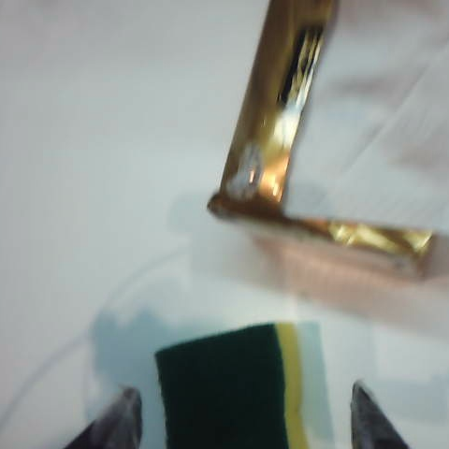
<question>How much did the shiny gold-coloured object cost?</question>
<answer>Can't tell from a photo</answer>
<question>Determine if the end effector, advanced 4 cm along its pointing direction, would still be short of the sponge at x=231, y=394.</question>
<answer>yes</answer>
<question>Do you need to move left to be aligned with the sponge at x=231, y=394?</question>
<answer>yes</answer>
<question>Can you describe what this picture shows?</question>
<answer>A dark green and yellow block, probably a sponge, lies between two dark gripper tips at the bottom edge, with a shiny gold-coloured object that has white material on it at the upper right, all on a pale surface.</answer>
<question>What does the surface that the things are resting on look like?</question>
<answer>Plain, smooth and whitish</answer>
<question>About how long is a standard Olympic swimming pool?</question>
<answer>50 metres</answer>
